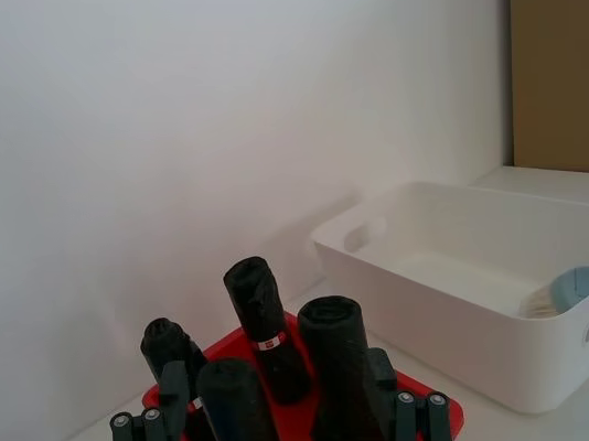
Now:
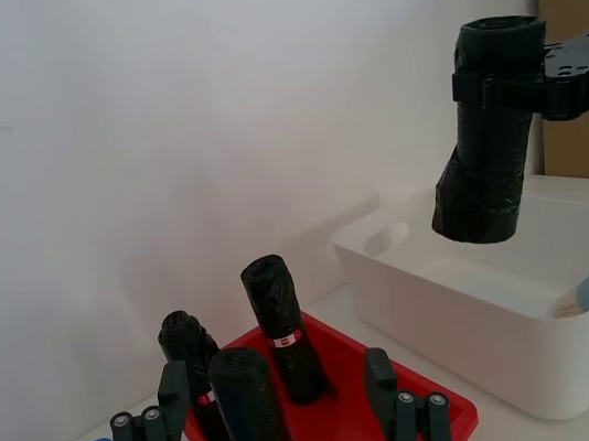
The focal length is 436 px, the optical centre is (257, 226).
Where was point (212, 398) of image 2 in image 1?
[198, 405]
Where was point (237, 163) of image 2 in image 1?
[215, 161]
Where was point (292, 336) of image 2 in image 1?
[277, 339]
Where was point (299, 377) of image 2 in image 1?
[284, 378]
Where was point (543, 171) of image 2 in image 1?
[512, 162]
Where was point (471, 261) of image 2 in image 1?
[447, 255]
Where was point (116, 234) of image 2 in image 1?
[91, 237]
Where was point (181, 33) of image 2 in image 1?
[155, 27]
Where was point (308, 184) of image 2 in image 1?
[287, 181]
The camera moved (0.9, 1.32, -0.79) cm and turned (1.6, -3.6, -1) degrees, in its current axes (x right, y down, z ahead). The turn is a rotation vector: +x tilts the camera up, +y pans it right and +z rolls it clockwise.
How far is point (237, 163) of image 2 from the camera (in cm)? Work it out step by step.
In image 1: (215, 161)
Lens distortion: small
Corrected for the turn = (215, 161) rotated by (-1.6, 3.6, 1) degrees = (244, 173)
Shift in y = 173 - 163 = 10 px
Pixels from centre = 173 - 226 = -53 px
Depth = (focal length × move down - pixels from centre × move ahead) / shift = (436 × 1.32 - (-53) × (-0.79)) / 10 = (575.52 - 41.87) / 10 = 533.65 / 10 = 53.4 cm
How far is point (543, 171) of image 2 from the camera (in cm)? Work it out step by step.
In image 1: (512, 162)
Lens distortion: small
Corrected for the turn = (512, 162) rotated by (-1.6, 3.6, 1) degrees = (550, 177)
Shift in x = 550 - 543 = 7 px, too small to triangulate
Estimated depth ≈ 82.8 cm
